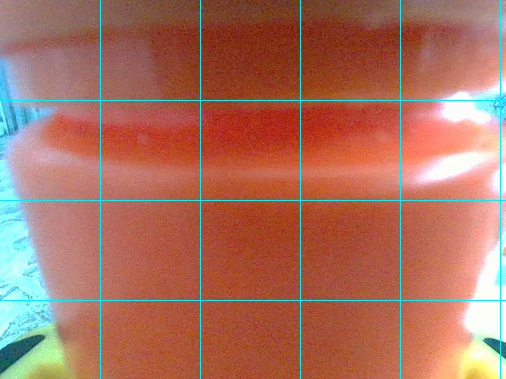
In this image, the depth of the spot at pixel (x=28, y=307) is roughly 35.3 cm.
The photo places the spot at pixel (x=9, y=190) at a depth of 49.2 cm.
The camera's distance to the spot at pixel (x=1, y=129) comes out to 61.8 cm.
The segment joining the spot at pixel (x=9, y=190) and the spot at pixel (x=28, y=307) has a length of 23.6 cm.
